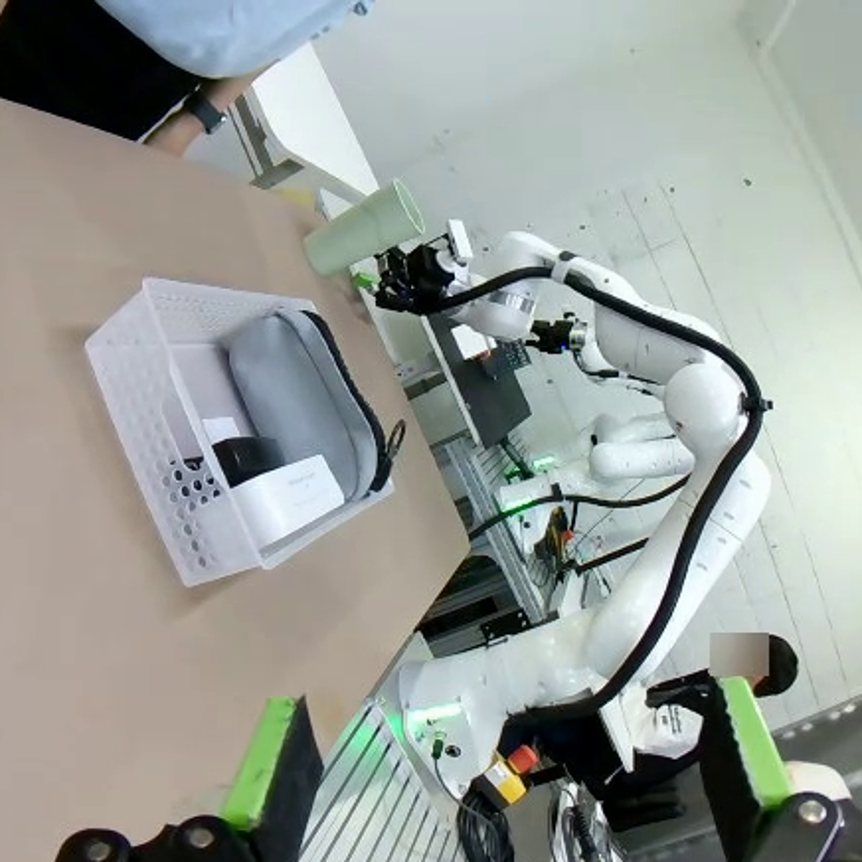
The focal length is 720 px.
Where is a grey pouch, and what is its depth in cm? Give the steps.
Pixel: (303, 400)
Endpoints: (248, 323), (378, 489)
Span in the image = √((378 − 248)² + (489 − 323)²) = 211 px
Real span ≈ 19.8 cm
Depth = focal length × real span ÷ span in the image = 720 × 19.8 ÷ 211 = 67.6 cm
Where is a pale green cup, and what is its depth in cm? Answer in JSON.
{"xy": [386, 218], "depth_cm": 95.6}
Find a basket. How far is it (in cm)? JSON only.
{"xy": [159, 356], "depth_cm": 44.0}
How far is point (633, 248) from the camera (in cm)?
322.3
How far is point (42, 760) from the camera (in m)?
0.310
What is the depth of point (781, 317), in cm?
311.4
